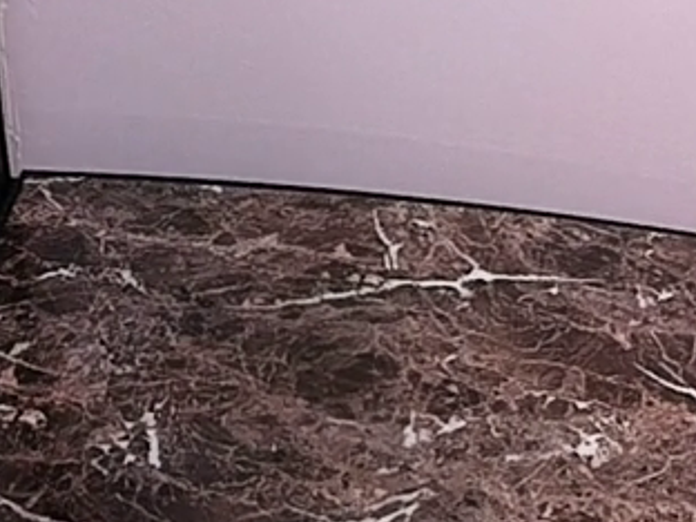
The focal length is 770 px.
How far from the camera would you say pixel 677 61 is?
589 mm

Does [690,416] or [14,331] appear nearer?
[14,331]

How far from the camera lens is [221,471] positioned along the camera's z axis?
0.400m

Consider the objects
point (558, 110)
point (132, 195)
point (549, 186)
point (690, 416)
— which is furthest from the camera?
point (549, 186)

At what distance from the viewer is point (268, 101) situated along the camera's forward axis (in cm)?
59.4

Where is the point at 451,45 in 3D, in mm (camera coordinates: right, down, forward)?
(80, -167, 575)

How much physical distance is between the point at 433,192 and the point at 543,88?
0.131 metres

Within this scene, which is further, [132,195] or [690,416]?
[132,195]

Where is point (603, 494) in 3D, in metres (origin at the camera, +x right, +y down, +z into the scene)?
(0.154, 0.137, 0.426)

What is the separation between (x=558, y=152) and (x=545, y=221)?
62mm

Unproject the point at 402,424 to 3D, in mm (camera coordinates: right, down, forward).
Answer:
(33, 96, 444)

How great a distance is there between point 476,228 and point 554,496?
0.250 meters

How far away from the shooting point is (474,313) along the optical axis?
0.532 m

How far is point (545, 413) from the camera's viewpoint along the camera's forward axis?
46.9cm

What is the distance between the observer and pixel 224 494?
1.278 feet

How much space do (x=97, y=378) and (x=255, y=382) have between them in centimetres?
9.6

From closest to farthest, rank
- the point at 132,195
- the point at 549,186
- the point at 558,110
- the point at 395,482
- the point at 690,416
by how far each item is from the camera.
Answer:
the point at 395,482
the point at 690,416
the point at 132,195
the point at 558,110
the point at 549,186

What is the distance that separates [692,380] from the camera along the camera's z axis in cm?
51.6

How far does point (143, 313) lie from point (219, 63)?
0.208 metres

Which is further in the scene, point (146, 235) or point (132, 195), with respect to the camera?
point (132, 195)

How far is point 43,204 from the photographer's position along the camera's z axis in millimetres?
553

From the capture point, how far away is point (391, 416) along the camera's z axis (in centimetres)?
44.9
